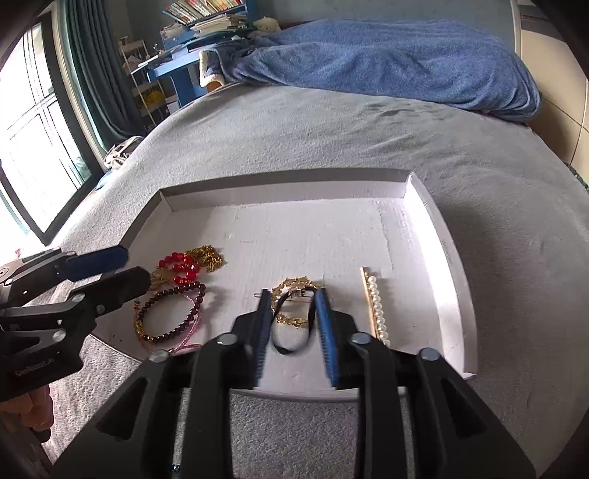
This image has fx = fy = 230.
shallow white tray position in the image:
x=453, y=265
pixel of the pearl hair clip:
x=376, y=306
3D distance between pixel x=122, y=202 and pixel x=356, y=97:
64.9cm
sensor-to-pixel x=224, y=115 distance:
52.4cm
